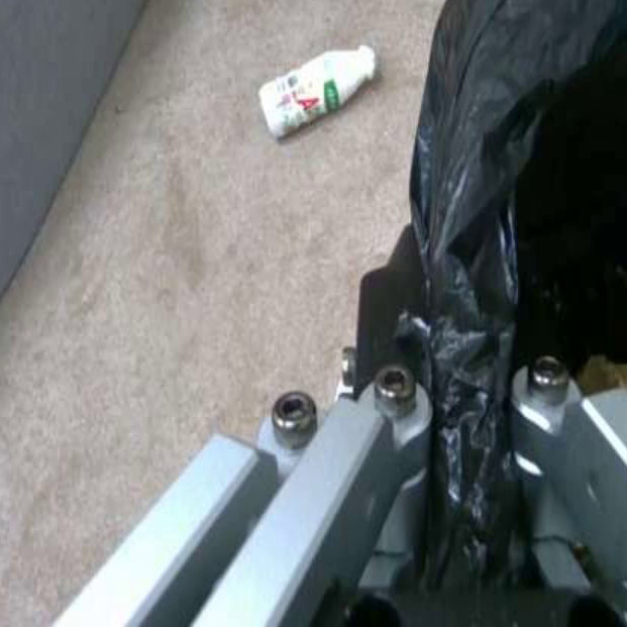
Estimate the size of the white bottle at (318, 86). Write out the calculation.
Physical span ≈ 14.5 cm
Edge pixels: (265, 114), (374, 58)
Span in pixels = √((374 - 265)² + (114 - 58)²) = 123 px
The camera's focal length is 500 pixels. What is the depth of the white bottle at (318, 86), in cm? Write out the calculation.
Distance = focal length × physical span / span in pixels = 500 × 14.5 / 123 = 58.9 cm
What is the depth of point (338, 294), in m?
0.51
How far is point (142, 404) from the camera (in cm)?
49.0
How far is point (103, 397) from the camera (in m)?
0.50
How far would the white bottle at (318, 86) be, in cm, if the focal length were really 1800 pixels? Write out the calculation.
Distance = focal length × physical span / span in pixels = 1800 × 14.5 / 123 = 212.2 cm
